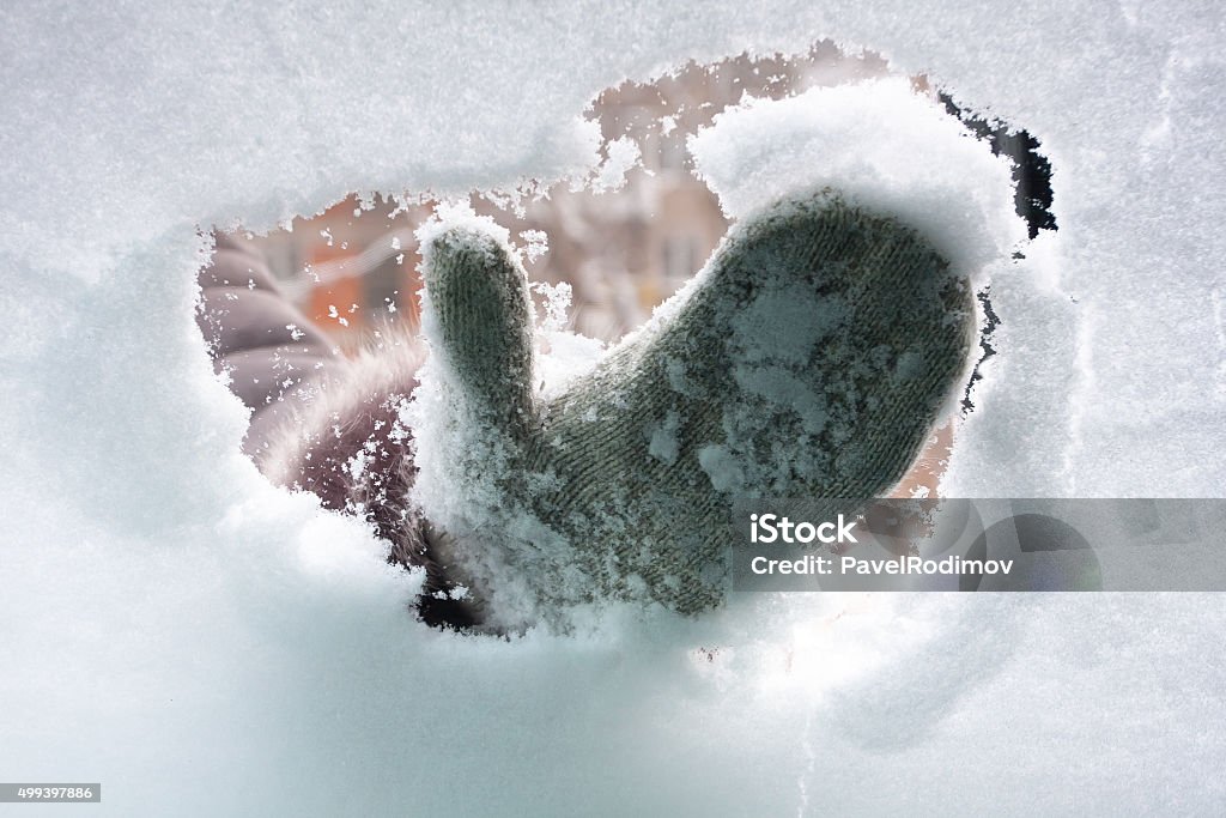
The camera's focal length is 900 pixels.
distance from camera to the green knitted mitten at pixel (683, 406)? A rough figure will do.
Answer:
I'd estimate 33 centimeters.
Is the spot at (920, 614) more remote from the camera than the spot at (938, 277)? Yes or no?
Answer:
yes
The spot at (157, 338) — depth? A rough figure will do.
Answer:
Depth: 37 centimeters.
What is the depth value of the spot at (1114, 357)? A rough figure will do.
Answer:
Looks like 35 centimeters.
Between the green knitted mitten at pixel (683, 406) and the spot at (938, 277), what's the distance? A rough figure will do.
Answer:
About 10 centimeters, straight-line.
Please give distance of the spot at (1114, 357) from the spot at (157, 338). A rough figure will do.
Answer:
Straight line: 38 centimeters.
